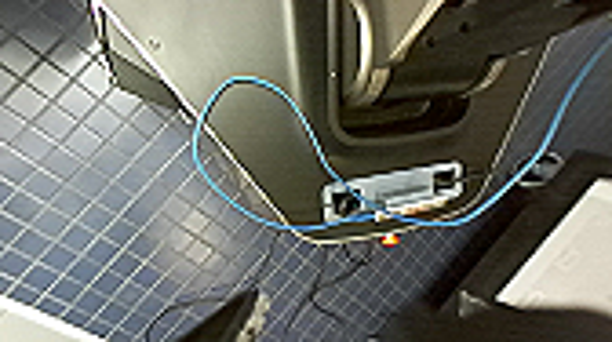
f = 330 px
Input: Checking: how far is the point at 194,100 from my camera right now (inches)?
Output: 13.5 in
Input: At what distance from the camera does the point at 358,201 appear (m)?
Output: 0.428 m
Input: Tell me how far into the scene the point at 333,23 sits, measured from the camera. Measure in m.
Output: 0.335 m
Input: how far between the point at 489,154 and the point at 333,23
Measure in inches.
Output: 12.8 in
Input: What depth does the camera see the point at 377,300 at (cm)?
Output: 96.3 cm
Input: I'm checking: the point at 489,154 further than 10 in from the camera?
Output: Yes
